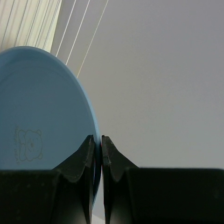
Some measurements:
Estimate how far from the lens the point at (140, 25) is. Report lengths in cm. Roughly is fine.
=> 44 cm.
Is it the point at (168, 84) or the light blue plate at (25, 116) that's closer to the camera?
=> The light blue plate at (25, 116) is the nearer one.
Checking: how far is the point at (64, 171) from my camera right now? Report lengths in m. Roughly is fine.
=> I'd estimate 0.07 m.
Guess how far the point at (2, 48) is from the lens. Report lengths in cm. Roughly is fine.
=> Looks like 31 cm.
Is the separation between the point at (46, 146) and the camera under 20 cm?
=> Yes.
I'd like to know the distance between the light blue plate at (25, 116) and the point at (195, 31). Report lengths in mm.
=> Roughly 403 mm in a straight line.
